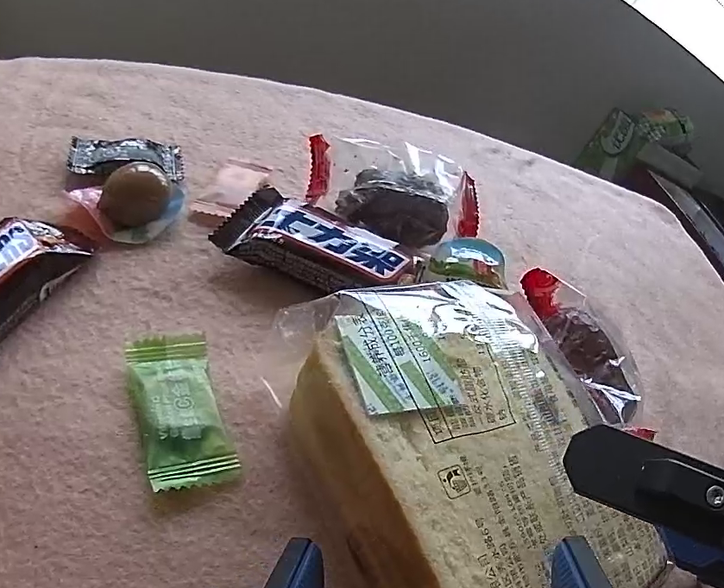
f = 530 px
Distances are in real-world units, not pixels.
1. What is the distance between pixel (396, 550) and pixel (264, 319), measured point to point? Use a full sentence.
In the real scene, pixel (396, 550) and pixel (264, 319) are separated by 9.5 centimetres, point to point.
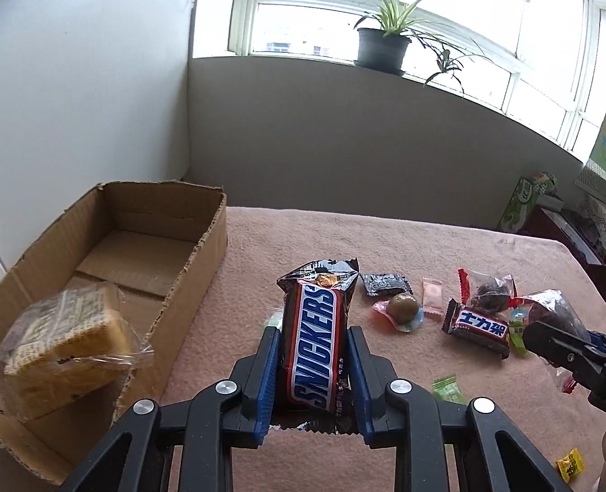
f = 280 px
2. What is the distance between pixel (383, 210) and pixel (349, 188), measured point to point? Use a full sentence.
In the real scene, pixel (383, 210) and pixel (349, 188) are separated by 14.0 centimetres, point to point.
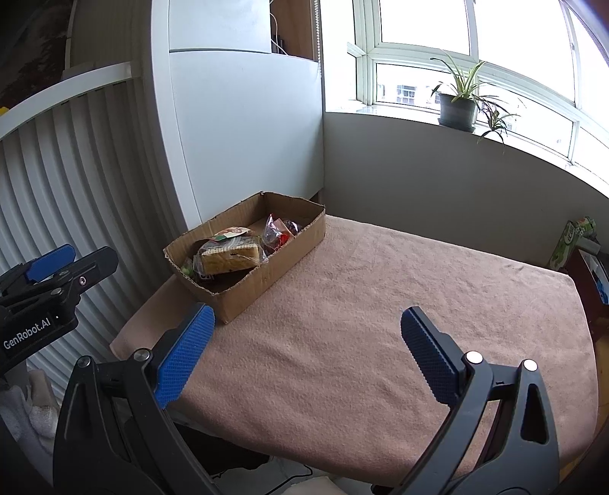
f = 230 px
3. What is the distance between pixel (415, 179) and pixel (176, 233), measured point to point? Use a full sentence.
In the real scene, pixel (415, 179) and pixel (176, 233) are separated by 78.1 centimetres, point to point.
